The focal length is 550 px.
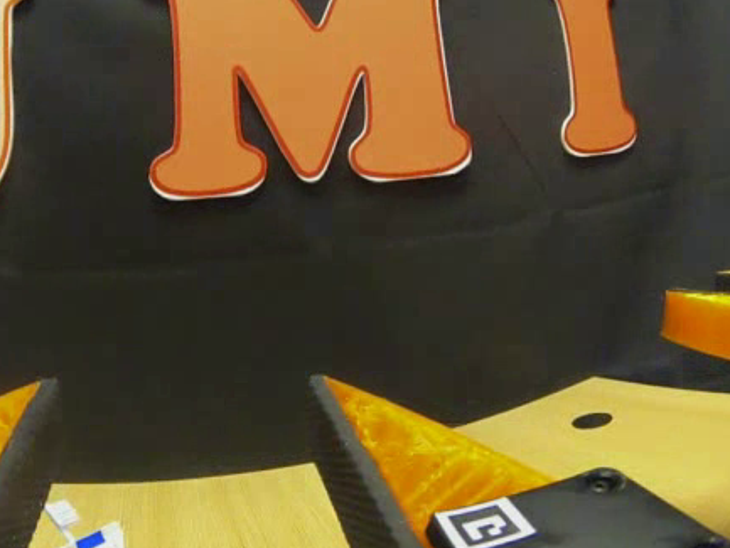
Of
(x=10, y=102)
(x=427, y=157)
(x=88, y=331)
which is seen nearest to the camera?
(x=10, y=102)

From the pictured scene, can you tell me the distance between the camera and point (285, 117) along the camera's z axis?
1.713 feet

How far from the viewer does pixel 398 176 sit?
586mm

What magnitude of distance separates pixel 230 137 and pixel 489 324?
1.359 ft

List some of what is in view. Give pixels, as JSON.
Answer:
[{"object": "toothbrush", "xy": [61, 515]}]

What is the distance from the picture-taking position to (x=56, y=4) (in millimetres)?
409

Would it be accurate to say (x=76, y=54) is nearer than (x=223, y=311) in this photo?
Yes

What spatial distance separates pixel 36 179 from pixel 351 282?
355mm

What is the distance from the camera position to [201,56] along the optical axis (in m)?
0.476

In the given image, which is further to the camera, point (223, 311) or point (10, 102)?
point (223, 311)

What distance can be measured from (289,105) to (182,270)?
0.726ft

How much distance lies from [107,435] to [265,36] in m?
0.528

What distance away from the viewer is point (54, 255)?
1.547 ft

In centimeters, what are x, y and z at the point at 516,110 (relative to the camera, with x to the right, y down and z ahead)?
(20.2, -21.4, 63.8)

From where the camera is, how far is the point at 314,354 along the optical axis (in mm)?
602

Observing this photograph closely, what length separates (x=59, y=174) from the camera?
453mm

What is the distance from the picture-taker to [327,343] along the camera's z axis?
60.5 cm

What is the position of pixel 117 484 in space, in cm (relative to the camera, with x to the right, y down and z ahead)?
(-26.6, 30.9, 57.0)
